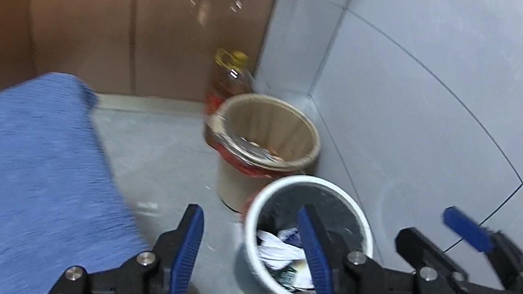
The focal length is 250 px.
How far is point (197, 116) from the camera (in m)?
0.983
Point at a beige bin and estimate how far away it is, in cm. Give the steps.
Location: (262, 120)
Opposite edges: (219, 164), (302, 113)
Size in pixels = √((302 − 219)² + (164 − 113)²) = 97 px
True size ≈ 27.5 cm
Depth = focal length × true size ÷ size in pixels = 250 × 27.5 ÷ 97 = 70.9 cm
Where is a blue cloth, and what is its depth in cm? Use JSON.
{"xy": [46, 216], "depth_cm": 16.2}
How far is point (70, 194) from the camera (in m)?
0.186
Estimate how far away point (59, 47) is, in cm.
66.5
